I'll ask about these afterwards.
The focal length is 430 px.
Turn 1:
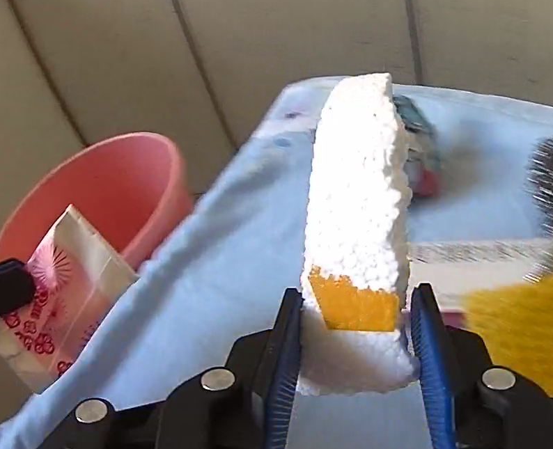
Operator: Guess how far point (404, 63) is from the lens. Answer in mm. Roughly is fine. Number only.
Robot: 698
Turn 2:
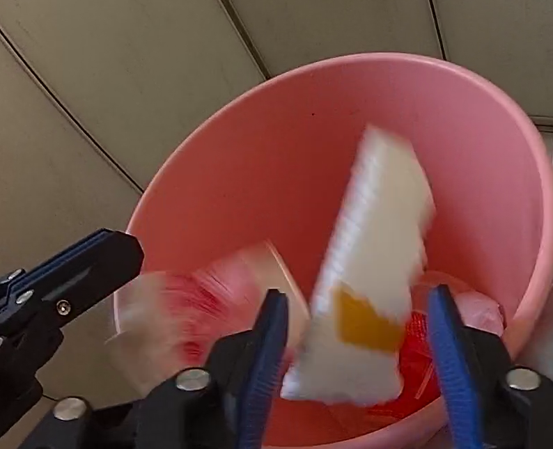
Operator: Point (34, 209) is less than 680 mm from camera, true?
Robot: yep
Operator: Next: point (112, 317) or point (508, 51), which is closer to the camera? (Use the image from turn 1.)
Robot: point (112, 317)
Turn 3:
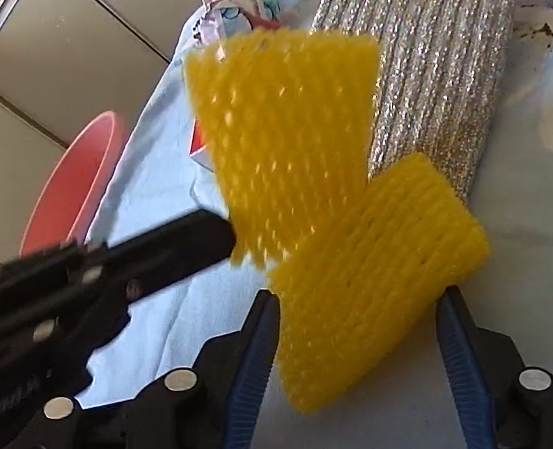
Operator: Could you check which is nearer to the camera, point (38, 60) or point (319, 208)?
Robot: point (319, 208)
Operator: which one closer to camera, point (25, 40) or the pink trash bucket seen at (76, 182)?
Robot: pink trash bucket seen at (76, 182)
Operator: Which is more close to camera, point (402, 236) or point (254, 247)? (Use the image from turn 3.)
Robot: point (402, 236)
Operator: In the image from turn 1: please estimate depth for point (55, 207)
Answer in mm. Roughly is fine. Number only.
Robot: 439
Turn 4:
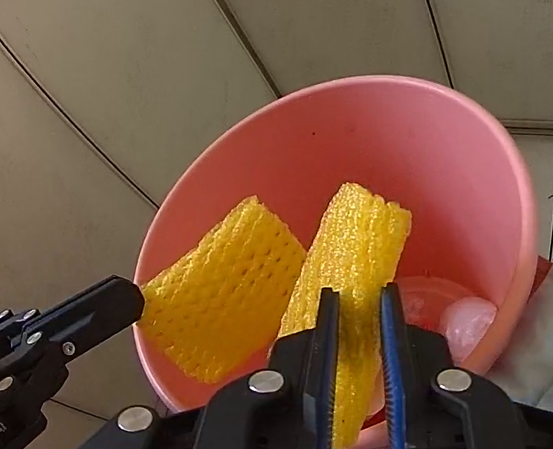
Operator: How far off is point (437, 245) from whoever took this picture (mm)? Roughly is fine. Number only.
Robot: 343
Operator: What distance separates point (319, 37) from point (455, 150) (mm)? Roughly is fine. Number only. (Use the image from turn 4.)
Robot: 569
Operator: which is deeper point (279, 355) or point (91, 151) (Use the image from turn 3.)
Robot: point (91, 151)
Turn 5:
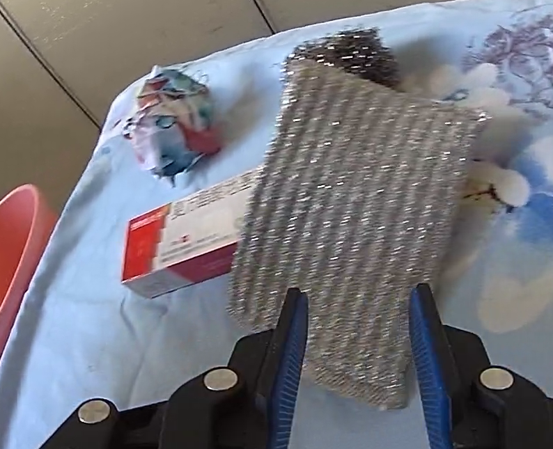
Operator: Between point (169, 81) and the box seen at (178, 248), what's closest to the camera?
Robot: box seen at (178, 248)
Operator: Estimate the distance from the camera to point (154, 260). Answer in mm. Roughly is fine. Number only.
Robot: 211
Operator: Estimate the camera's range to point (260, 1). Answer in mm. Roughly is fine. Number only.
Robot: 667
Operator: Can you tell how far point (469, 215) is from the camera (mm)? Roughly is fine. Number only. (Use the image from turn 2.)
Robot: 273
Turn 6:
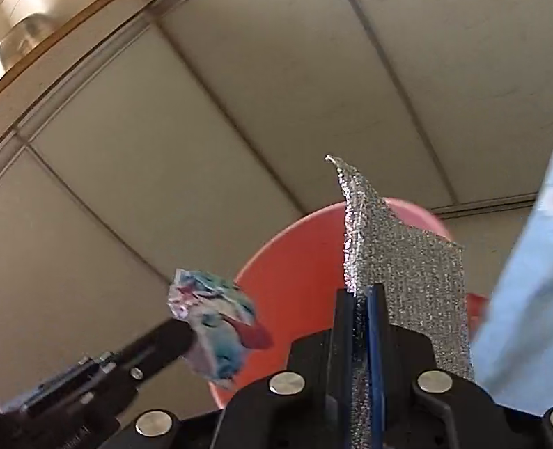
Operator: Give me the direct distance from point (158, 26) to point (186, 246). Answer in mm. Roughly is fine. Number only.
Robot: 439
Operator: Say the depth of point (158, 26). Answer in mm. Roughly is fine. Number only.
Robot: 779
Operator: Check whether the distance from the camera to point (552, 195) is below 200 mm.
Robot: nope
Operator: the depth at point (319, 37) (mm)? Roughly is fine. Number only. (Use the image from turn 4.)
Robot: 717
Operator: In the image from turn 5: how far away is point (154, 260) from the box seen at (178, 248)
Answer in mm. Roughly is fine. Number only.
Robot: 17
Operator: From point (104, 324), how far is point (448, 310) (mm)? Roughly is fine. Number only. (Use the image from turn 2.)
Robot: 630
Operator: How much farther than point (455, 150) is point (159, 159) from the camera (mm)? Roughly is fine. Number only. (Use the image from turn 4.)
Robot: 460
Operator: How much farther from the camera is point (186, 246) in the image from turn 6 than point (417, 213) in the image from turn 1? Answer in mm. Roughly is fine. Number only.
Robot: 548
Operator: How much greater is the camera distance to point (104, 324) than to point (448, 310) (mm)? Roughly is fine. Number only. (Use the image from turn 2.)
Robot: 526
